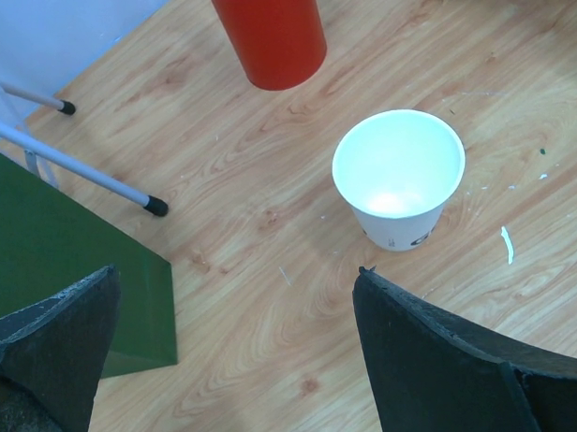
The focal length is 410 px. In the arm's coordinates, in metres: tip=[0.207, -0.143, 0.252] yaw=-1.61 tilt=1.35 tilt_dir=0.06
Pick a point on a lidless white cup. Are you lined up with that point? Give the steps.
Lidless white cup: at (400, 153)
Going straight down, the gripper lands at: (338, 359)
Gap right in the picture ≈ 0.074 m
Gap up in the picture ≈ 0.148 m
Picture right, in the arm's axes = (cos(yaw), sin(yaw)) = (cos(-1.61), sin(-1.61)) = (-0.039, -0.999)
Picture up, in the arm's axes = (-sin(yaw), cos(yaw)) = (0.999, -0.039)
Move = gap right * picture right + gap up * picture up = 0.074 * (-0.039, -0.999) + 0.148 * (0.999, -0.039) = (0.145, -0.080) m
Goal = tip + move = (0.207, -0.143) + (0.145, -0.080) = (0.352, -0.223) m
Distance to move = sqrt(0.145^2 + (-0.080)^2) = 0.166 m
Lined up (within 0.02 m)? 0.166 >= 0.02, so no
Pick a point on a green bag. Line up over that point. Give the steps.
Green bag: at (10, 242)
Going straight down, the gripper lands at: (338, 359)
Gap right in the picture ≈ -0.160 m
Gap up in the picture ≈ 0.048 m
Picture right, in the arm's axes = (cos(yaw), sin(yaw)) = (cos(-1.61), sin(-1.61)) = (-0.039, -0.999)
Picture up, in the arm's axes = (-sin(yaw), cos(yaw)) = (0.999, -0.039)
Move = gap right * picture right + gap up * picture up = -0.160 * (-0.039, -0.999) + 0.048 * (0.999, -0.039) = (0.054, 0.158) m
Goal = tip + move = (0.207, -0.143) + (0.054, 0.158) = (0.261, 0.015) m
Distance to move = sqrt(0.054^2 + 0.158^2) = 0.167 m
Lined up before moving (within 0.02 m)? 0.167 >= 0.02, so no
